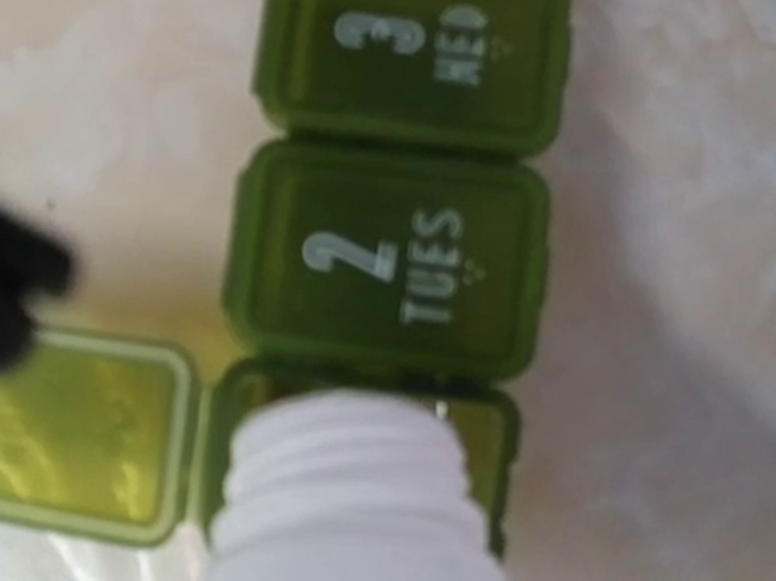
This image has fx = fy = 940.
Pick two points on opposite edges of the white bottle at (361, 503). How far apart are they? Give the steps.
Actual span: about 2.5 cm
Endpoints: (227, 503), (473, 503)
Span in the image = 473 - 227 = 246 px
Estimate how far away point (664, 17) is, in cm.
14.6
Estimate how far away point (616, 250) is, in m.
0.142
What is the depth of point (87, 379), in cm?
12.4
